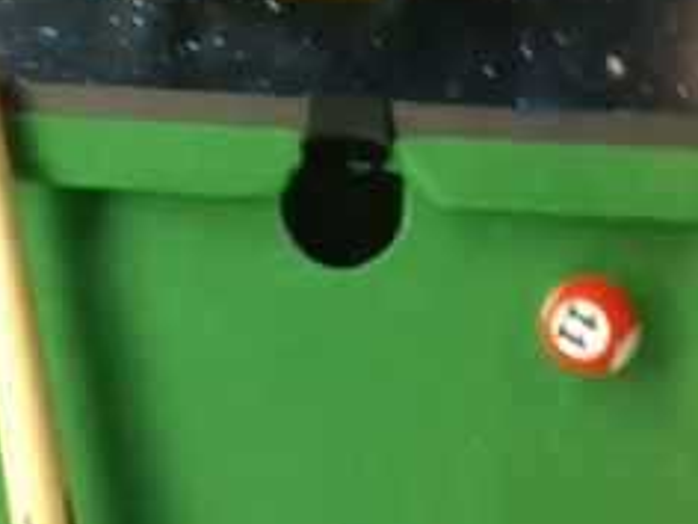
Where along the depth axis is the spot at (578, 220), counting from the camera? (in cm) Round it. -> 38 cm
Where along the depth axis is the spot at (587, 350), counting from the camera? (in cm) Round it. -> 35 cm
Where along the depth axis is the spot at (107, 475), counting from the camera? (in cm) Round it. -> 36 cm
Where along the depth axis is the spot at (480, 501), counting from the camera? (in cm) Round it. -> 37 cm
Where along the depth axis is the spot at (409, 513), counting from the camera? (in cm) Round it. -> 37 cm
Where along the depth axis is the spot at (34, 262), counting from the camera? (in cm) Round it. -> 37 cm
